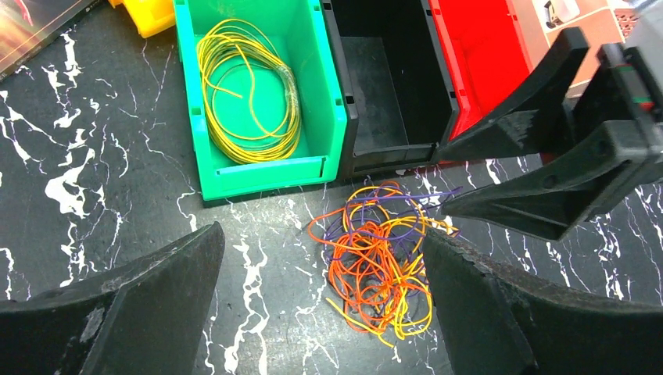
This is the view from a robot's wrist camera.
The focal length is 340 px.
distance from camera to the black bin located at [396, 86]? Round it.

39 centimeters

